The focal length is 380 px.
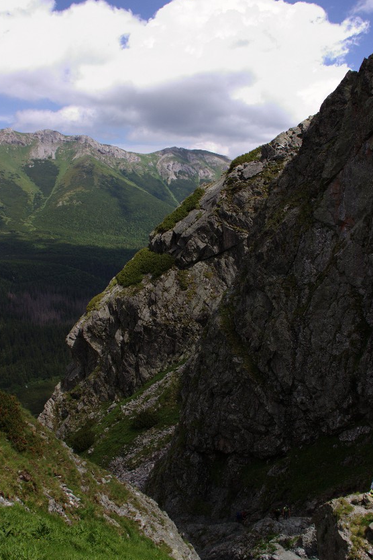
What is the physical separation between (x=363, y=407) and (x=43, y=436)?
21.4 meters

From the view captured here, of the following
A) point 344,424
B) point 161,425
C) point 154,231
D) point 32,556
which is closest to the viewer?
point 32,556

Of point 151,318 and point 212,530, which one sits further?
point 151,318

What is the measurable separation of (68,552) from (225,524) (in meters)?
21.4

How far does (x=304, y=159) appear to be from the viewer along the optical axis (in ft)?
130

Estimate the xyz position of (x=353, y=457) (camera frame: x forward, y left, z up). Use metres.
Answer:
(25.15, -11.23, -11.88)

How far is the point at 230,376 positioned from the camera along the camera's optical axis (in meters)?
36.8

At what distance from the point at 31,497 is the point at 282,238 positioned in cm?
2914

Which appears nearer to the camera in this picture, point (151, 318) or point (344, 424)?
point (344, 424)

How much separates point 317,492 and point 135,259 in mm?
51984

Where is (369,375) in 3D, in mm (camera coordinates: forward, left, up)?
(26437, -12908, -6707)

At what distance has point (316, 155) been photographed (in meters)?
37.3

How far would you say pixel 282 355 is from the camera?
3326 centimetres

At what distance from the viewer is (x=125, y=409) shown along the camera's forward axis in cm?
5452

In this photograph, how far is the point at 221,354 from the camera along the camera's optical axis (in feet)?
126

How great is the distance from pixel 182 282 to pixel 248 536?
140 feet

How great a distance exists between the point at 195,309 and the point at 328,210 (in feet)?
108

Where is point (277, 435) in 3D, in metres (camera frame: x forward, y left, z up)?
(32.56, -7.85, -13.43)

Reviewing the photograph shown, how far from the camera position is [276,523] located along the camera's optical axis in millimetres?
25233

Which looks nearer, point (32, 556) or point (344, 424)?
point (32, 556)

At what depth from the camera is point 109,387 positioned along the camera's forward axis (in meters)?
62.4

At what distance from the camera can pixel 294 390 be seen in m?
32.1

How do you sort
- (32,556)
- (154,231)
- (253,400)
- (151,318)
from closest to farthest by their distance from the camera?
(32,556) → (253,400) → (151,318) → (154,231)
